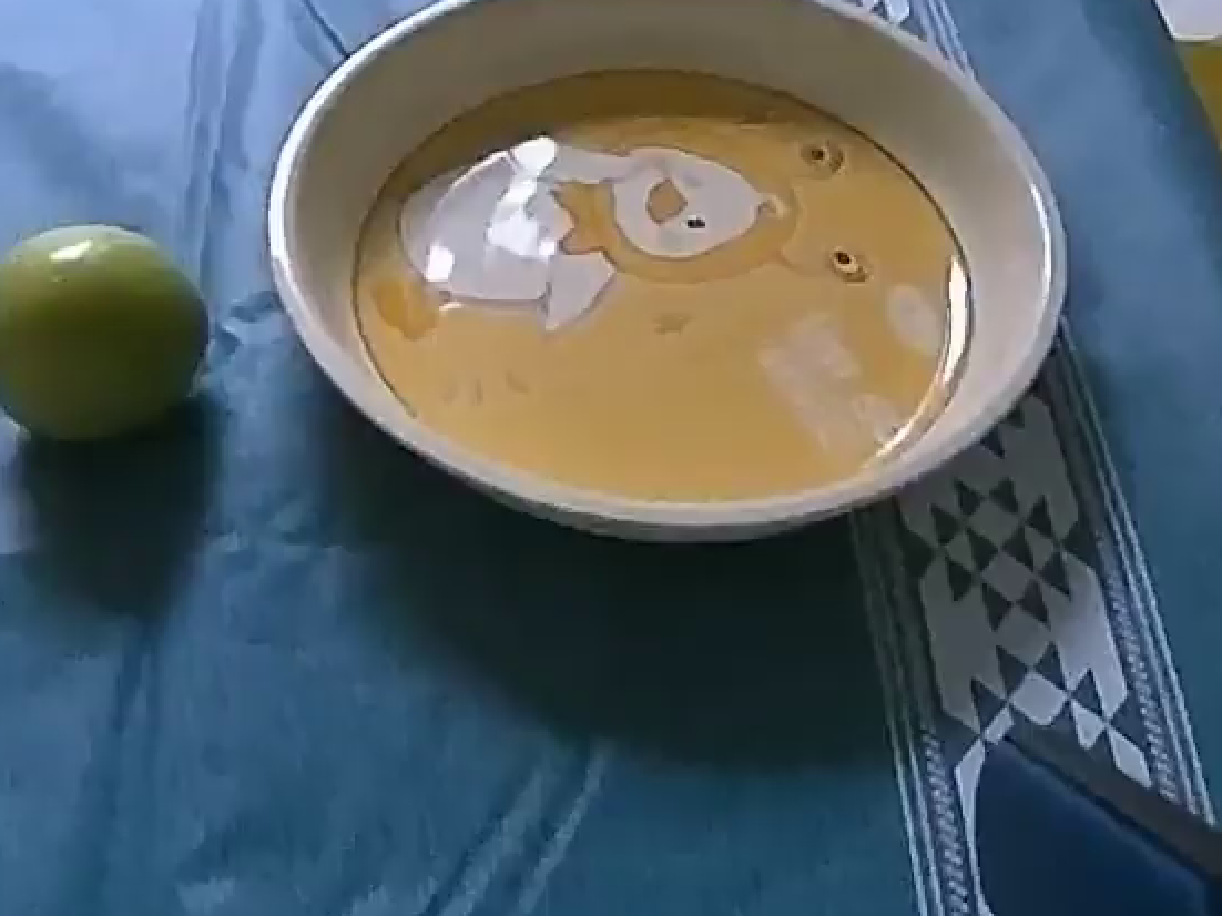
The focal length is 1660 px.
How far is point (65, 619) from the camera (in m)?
0.370
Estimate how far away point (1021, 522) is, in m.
0.380
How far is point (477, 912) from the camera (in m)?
0.320
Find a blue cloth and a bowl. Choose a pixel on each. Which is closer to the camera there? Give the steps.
Blue cloth: at (369, 832), depth ≈ 33.3 cm
Bowl: at (566, 23), depth ≈ 47.3 cm
Comparison: 33.3 < 47.3
Closer to the camera: blue cloth
